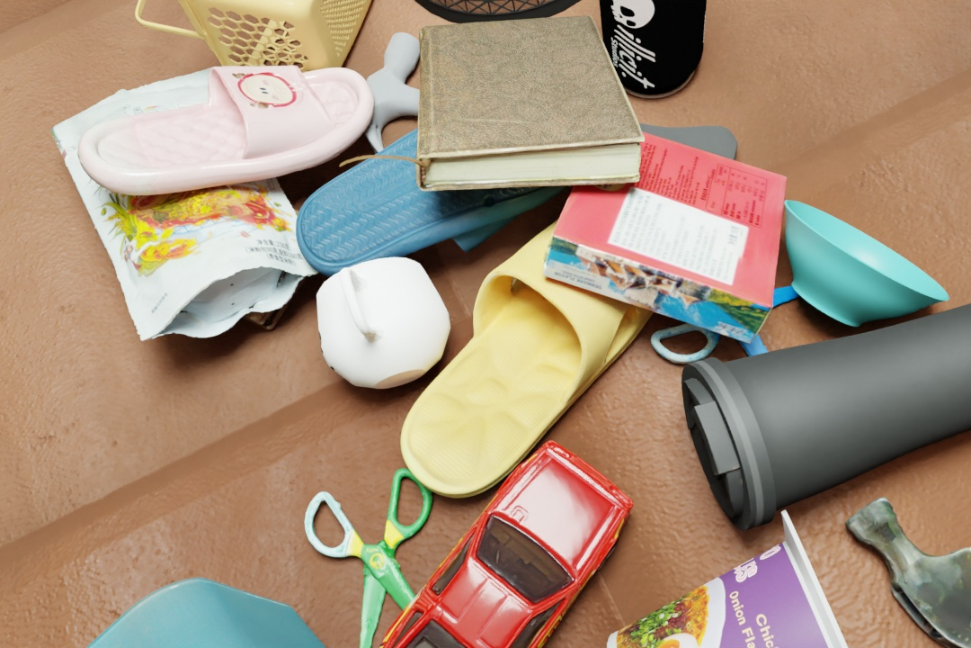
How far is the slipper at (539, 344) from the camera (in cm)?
56.8
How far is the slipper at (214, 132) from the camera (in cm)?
62.3
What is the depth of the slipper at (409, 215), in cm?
61.1
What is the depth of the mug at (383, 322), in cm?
56.0
